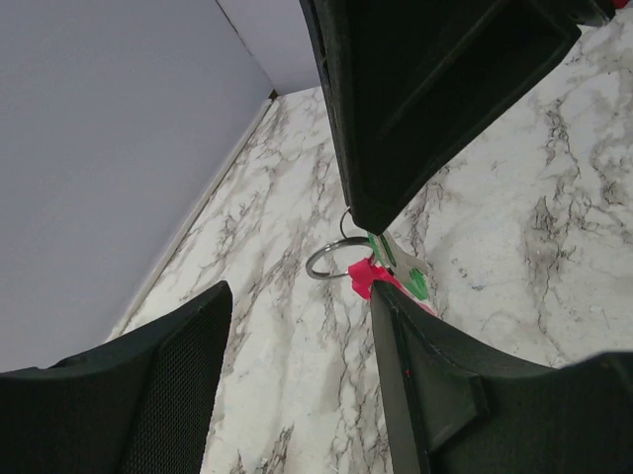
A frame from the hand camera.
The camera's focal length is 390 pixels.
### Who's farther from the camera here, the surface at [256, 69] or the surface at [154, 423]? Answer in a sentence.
Between the surface at [256, 69] and the surface at [154, 423], the greater distance from the camera belongs to the surface at [256, 69].

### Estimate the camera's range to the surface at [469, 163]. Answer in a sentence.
The estimated depth of the surface at [469, 163] from the camera is 42.6cm.

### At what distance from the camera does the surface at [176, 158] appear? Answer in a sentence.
The distance from the camera to the surface at [176, 158] comes out to 65.4cm.

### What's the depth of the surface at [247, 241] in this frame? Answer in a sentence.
The surface at [247, 241] has a depth from the camera of 53.3cm.

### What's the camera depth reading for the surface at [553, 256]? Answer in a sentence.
The surface at [553, 256] has a depth from the camera of 31.8cm.

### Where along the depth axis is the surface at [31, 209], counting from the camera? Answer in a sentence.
In camera coordinates, the surface at [31, 209] has a depth of 48.9cm.

